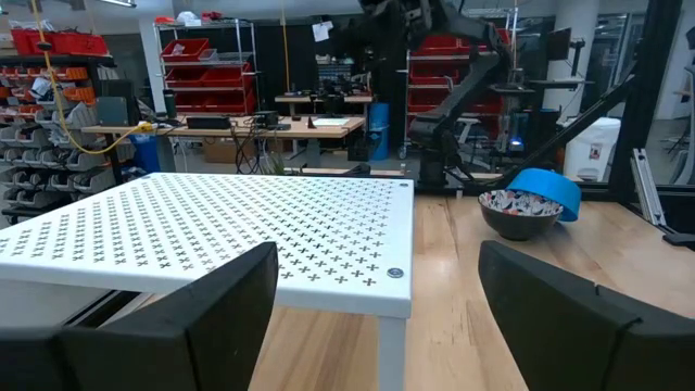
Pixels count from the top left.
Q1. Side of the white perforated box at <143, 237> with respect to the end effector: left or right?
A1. Left for the white perforated box at <143, 237>.

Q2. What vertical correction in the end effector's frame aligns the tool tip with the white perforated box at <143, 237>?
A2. You'd move 5.9 cm down.

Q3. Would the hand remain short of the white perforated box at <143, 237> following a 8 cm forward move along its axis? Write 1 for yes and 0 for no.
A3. 1

